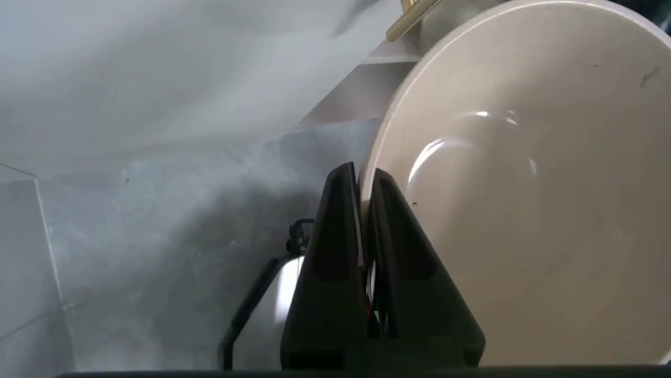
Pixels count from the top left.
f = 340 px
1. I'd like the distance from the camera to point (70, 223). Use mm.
About 588 mm
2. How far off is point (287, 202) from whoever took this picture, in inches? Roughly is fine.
About 30 in
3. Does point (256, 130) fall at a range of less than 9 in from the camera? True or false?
False
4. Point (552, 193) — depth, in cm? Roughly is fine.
About 15 cm
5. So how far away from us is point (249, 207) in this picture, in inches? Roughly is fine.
About 28 in
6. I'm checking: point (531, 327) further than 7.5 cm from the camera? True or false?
True
